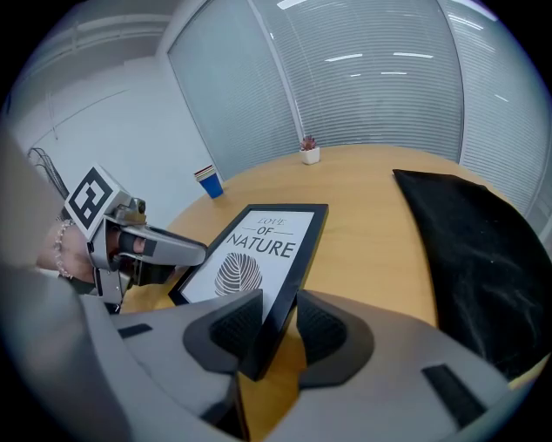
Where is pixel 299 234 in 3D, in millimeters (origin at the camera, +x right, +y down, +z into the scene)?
(28, 16, 160)

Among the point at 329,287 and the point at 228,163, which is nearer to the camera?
the point at 329,287

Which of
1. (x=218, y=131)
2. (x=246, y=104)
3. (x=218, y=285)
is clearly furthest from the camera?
(x=218, y=131)

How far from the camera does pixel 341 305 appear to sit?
6.8 centimetres

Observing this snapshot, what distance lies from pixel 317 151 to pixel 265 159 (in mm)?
855

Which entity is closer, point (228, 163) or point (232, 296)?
point (232, 296)

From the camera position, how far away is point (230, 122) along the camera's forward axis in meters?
1.025

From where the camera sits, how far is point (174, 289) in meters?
0.143

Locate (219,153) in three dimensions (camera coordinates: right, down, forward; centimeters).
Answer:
(-63.5, -76.0, 133.8)

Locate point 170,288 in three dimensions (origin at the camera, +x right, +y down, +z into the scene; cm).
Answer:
(-16.2, 10.2, 15.6)

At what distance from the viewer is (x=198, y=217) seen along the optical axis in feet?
1.117

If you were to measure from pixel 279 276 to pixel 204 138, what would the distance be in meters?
1.751

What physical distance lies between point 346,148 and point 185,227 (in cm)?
67.5

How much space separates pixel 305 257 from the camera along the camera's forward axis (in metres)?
0.130

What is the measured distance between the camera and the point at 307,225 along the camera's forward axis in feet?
0.550

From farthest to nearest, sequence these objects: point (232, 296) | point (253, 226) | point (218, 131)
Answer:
point (218, 131) > point (253, 226) > point (232, 296)

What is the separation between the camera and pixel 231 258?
0.161 m

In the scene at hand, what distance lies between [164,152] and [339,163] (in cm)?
167.2

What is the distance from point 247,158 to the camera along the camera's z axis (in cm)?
121.7

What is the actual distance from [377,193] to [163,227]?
1757 millimetres

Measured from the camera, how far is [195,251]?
14.3 cm

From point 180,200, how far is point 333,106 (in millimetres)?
1665

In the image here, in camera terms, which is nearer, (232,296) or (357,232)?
(232,296)
